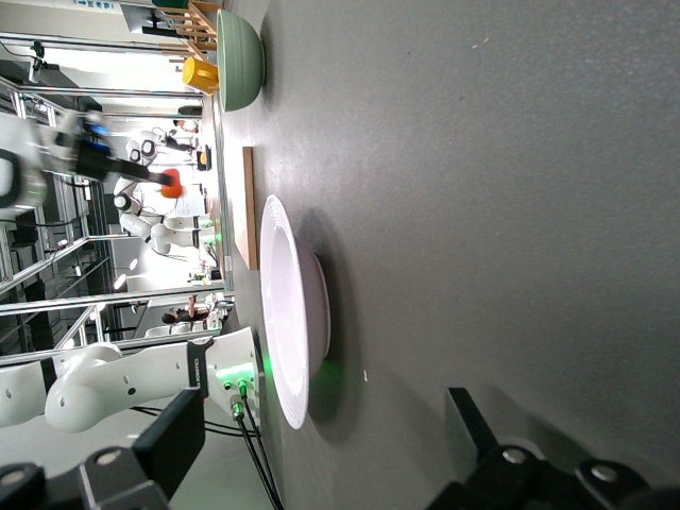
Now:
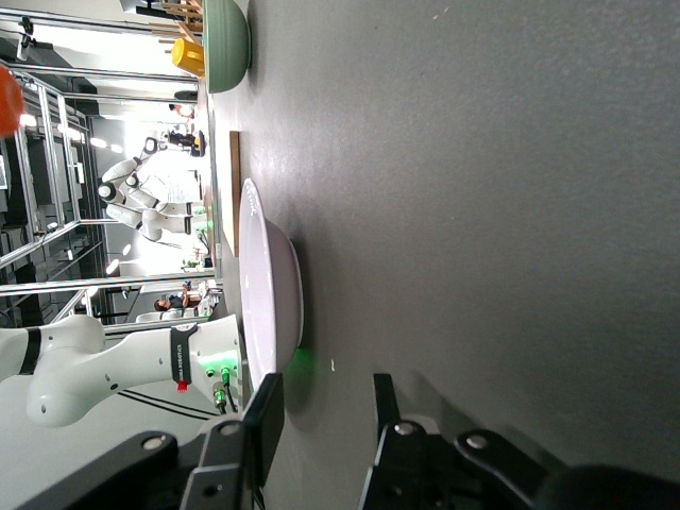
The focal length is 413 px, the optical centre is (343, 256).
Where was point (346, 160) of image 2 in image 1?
[378, 178]
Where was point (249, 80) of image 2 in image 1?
[263, 97]
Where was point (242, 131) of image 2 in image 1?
[256, 146]
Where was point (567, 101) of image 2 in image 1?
[618, 128]
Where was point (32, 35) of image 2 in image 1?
[43, 58]
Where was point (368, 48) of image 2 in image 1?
[400, 72]
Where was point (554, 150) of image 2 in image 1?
[604, 172]
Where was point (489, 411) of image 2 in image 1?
[542, 417]
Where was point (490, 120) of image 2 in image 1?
[536, 143]
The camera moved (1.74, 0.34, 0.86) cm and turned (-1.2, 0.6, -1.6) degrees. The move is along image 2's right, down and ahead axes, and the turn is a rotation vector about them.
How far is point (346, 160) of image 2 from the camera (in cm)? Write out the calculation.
In image 1: (378, 178)
Lens distortion: small
With the camera's turn undone = (378, 178) rotated by (1.2, -0.6, 1.6) degrees = (376, 170)
Shift in x = 376 - 346 = 30 px
Pixels from centre = 376 - 343 = 33 px
Depth = (focal length * move right - pixels from centre * move ahead) / shift = (413 * 1.74 - 33 * 0.86) / 30 = (718.62 - 28.38) / 30 = 690.24 / 30 = 23.0 cm
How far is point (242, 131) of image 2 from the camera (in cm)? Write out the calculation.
In image 1: (256, 146)
Lens distortion: small
With the camera's turn undone = (256, 146) rotated by (1.2, -0.6, 1.6) degrees = (254, 134)
Shift in x = 254 - 242 = 12 px
Pixels from centre = 254 - 343 = -89 px
Depth = (focal length * move right - pixels from centre * move ahead) / shift = (413 * 1.74 - (-89) * 0.86) / 12 = (718.62 - (-76.54)) / 12 = 795.16 / 12 = 66.3 cm
